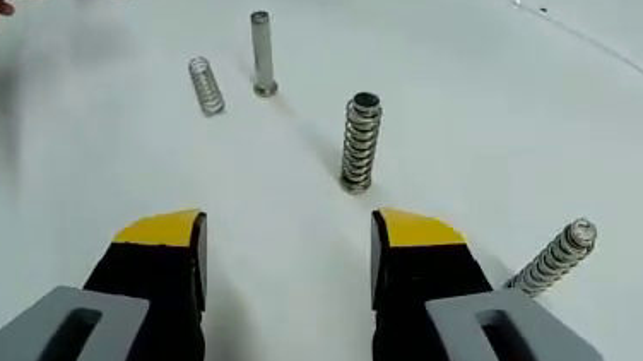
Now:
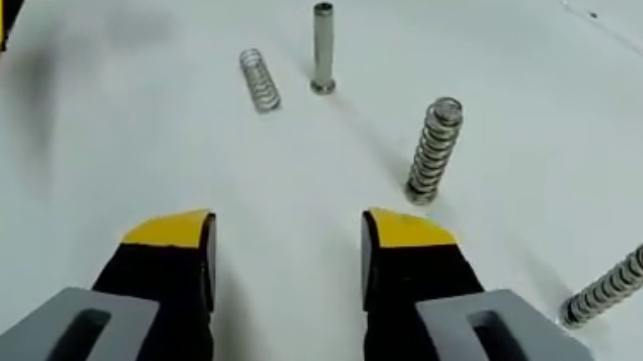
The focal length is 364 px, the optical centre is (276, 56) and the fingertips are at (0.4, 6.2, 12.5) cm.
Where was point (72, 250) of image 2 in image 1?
[44, 259]
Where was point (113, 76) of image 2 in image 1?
[74, 89]
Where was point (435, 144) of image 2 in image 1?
[359, 136]
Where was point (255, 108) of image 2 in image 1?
[202, 112]
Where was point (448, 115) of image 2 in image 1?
[367, 108]
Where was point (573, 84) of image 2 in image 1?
[521, 79]
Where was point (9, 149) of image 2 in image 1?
out of view
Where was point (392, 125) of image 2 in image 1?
[329, 123]
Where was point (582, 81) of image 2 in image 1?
[531, 75]
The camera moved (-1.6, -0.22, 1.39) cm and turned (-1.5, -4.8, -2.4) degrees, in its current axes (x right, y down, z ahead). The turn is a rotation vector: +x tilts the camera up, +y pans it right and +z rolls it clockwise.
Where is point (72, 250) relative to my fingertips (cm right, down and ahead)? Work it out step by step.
Match in image 1: (44, 259)
Lens distortion: too large to triangulate
Depth by eye ≈ 13.7 cm
Right of the camera ≈ -9.8 cm
Down from the camera ≈ 9.4 cm
Offset = (right, down, depth) − fingertips = (-9.8, 9.4, 13.7) − (0.4, 6.2, 12.5) = (-10.2, 3.2, 1.2) cm
Would the fingertips close on that exact spot? no
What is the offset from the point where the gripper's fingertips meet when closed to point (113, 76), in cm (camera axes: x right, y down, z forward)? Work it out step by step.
Match in image 1: (74, 89)
Lens distortion: too large to triangulate
Depth by eye ≈ 25.8 cm
Right of the camera ≈ -12.4 cm
Down from the camera ≈ 1.5 cm
Offset = (right, down, depth) − fingertips = (-12.4, 1.5, 25.8) − (0.4, 6.2, 12.5) = (-12.8, -4.7, 13.3) cm
Would the fingertips close on that exact spot? no
